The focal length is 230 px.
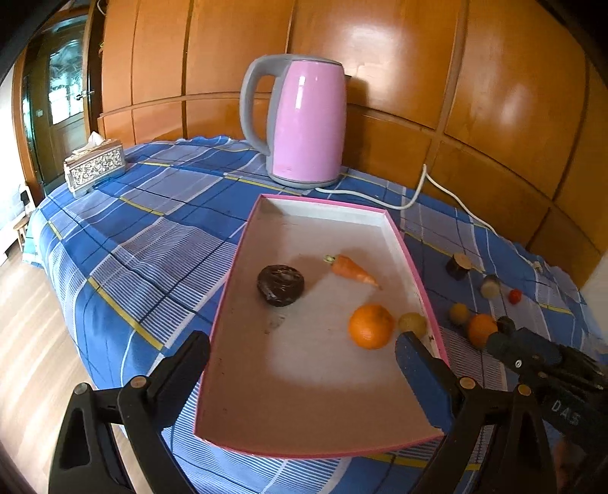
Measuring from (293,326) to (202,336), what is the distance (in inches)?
4.48

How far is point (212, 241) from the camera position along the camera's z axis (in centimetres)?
28.0

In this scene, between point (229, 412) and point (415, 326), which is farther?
point (415, 326)

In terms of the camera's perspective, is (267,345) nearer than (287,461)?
No

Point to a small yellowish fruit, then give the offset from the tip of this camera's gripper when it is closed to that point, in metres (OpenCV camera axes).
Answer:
(411,322), offset (0.101, 0.018, 0.062)

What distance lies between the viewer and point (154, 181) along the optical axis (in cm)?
40.5

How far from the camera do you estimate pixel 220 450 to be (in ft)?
0.432

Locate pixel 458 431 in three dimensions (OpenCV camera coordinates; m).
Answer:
(0.044, 0.047, 0.042)

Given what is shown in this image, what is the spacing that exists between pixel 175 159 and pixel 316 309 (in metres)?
0.551

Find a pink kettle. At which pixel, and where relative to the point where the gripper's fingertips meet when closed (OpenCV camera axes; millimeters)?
(301, 118), offset (-1, -270, 193)

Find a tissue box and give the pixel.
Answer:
[95,165]

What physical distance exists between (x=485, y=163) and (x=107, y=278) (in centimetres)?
72.7

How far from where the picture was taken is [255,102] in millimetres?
513

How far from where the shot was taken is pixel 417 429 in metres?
0.137

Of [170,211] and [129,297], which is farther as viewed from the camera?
[170,211]

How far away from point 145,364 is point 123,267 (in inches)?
5.37

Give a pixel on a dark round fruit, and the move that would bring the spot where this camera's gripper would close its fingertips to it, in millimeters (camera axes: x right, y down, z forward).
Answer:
(279, 279), offset (-20, -21, 79)

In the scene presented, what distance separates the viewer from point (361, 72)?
378 mm

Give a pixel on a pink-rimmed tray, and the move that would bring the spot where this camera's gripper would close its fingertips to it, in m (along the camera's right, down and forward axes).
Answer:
(243, 242), offset (-0.062, -0.058, 0.111)

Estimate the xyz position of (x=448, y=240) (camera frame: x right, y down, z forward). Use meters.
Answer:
(0.262, -0.043, 0.359)

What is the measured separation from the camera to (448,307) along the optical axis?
24.5 centimetres

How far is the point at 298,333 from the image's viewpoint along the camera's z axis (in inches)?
7.76

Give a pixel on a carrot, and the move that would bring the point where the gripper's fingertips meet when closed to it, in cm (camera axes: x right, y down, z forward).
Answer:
(351, 269), offset (5.3, -2.9, 11.3)
